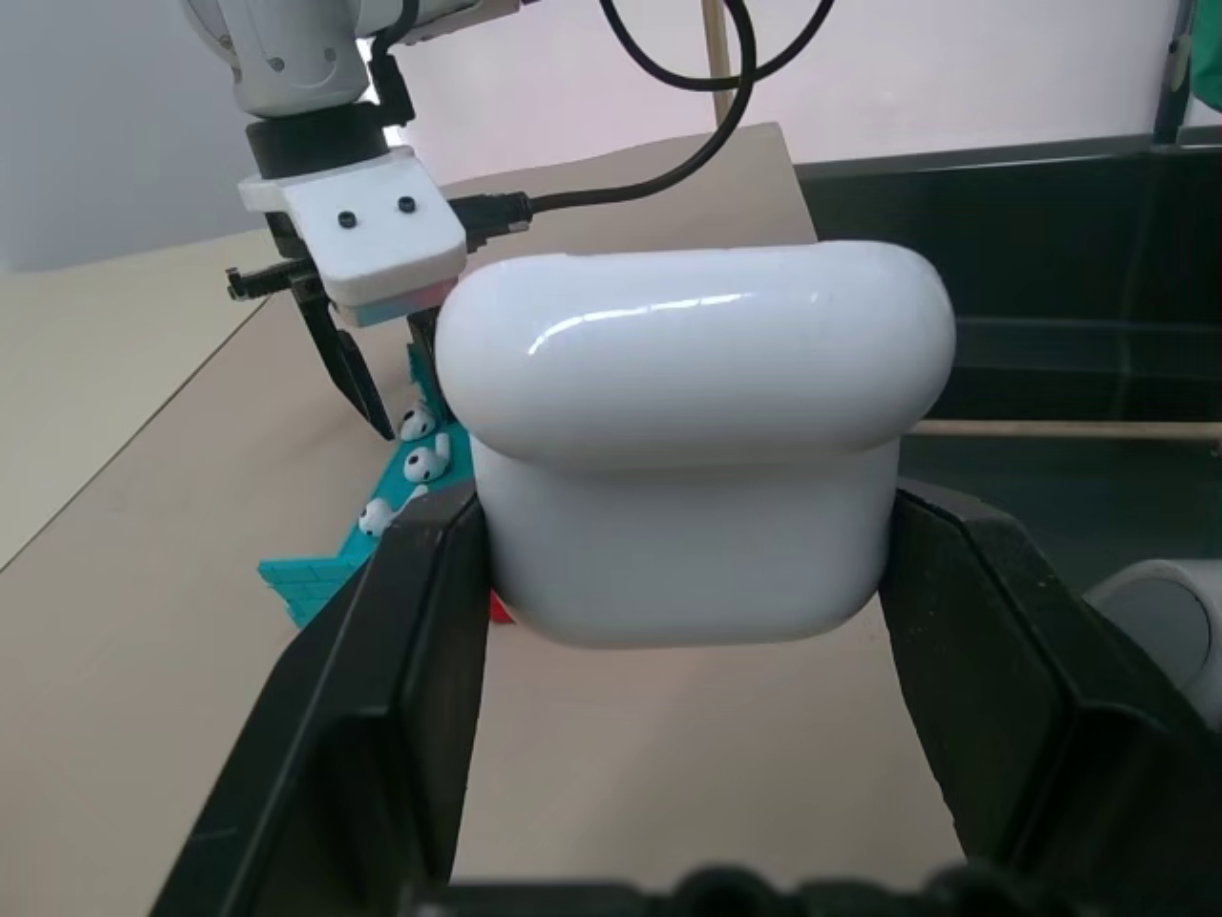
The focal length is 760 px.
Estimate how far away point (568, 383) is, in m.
0.069
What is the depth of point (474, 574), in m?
0.086
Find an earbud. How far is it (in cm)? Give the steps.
Pixel: (426, 463)
Edge pixels: (405, 477), (449, 449)
Apparent size = sqrt((449 - 405)^2 + (477 - 449)^2) = 52 px
Actual size ≈ 2.2 cm
Depth = focal length * actual size / apparent size = 760 * 2.2 / 52 = 32.2 cm
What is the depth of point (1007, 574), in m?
0.069
